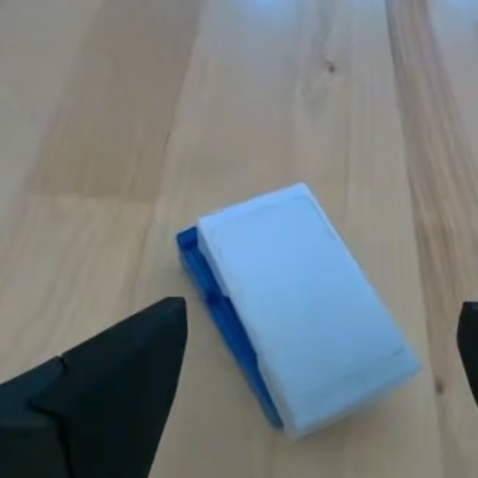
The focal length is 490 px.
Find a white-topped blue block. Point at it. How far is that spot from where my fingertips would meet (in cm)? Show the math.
Where the fingertips would meet: pixel (320, 320), depth: about 11.0 cm
White-topped blue block: pixel (336, 357), depth: about 11.6 cm
Forward = object depth - fingertip depth = 11.6 - 11.0 = 0.6 cm
Right of the fingertips: about 0.4 cm
Down from the fingertips: about 1.0 cm
Distance = sqrt(forward^2 + right^2 + down^2) = sqrt(0.6^2 + 0.4^2 + 1.0^2) = 1.2 cm
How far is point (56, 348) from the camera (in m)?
0.143
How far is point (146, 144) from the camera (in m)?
0.190
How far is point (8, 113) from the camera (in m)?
0.192
